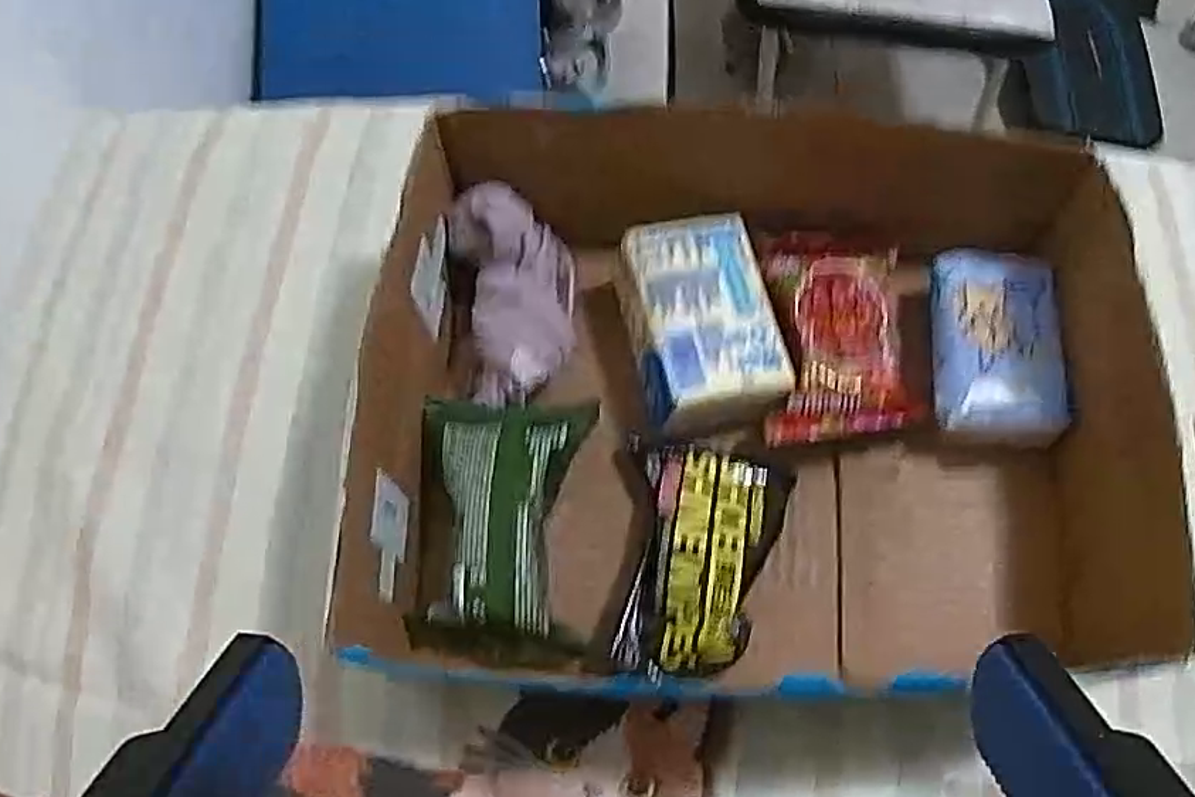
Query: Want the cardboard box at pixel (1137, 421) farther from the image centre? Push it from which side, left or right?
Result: left
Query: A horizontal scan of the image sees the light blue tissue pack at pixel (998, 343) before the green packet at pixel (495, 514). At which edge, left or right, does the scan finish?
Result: left
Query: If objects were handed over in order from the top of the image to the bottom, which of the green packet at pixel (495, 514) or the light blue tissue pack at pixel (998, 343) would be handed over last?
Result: the green packet
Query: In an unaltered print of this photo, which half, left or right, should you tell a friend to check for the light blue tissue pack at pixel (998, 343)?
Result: right
